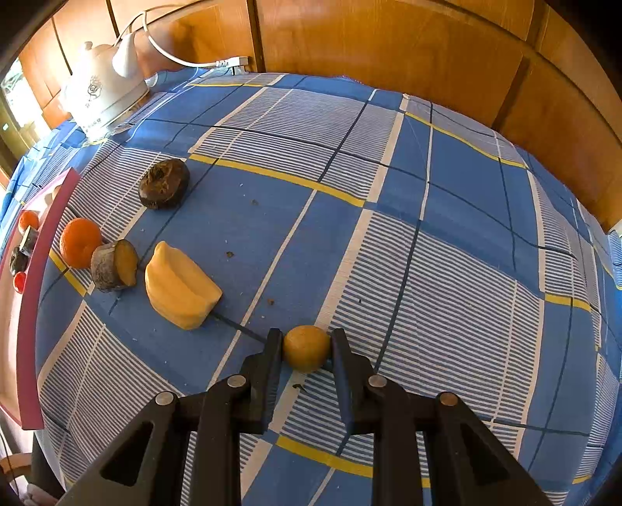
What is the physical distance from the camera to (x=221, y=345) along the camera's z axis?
0.12m

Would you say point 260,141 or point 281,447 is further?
point 260,141

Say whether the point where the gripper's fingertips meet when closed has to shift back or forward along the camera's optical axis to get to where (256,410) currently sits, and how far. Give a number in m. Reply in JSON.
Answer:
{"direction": "back", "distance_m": 0.061}

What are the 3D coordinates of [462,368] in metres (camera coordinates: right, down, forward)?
(0.095, 0.058, 0.114)

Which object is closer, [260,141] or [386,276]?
[386,276]

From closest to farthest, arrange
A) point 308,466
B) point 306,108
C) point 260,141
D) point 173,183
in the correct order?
point 308,466, point 173,183, point 260,141, point 306,108

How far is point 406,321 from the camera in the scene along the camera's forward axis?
0.418 feet

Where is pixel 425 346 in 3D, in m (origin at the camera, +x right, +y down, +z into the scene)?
(0.068, 0.043, 0.121)

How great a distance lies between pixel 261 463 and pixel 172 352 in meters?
0.08

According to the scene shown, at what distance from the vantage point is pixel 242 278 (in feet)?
0.46

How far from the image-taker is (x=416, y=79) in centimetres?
22.5

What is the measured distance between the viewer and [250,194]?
6.51 inches

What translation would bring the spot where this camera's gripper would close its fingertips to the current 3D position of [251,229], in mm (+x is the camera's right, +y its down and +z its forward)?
(-37, -65, 24)

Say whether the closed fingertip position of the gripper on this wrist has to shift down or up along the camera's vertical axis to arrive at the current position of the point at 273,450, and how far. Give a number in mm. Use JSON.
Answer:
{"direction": "down", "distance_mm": 57}

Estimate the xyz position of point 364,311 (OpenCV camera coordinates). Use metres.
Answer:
(0.033, 0.022, 0.131)

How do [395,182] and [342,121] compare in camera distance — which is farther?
[342,121]

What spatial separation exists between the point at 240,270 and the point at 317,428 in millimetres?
101

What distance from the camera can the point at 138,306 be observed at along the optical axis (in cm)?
13.1

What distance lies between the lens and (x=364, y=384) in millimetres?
78

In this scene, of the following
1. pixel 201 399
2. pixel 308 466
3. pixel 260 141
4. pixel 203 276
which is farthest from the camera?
pixel 260 141

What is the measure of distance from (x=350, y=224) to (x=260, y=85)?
0.836 feet

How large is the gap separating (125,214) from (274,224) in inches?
5.57

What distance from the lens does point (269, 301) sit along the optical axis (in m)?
0.13

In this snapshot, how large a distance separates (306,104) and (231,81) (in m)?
0.16

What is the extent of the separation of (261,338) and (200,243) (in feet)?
0.25

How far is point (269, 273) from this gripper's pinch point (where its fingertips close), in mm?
44

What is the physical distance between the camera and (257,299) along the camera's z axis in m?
0.13
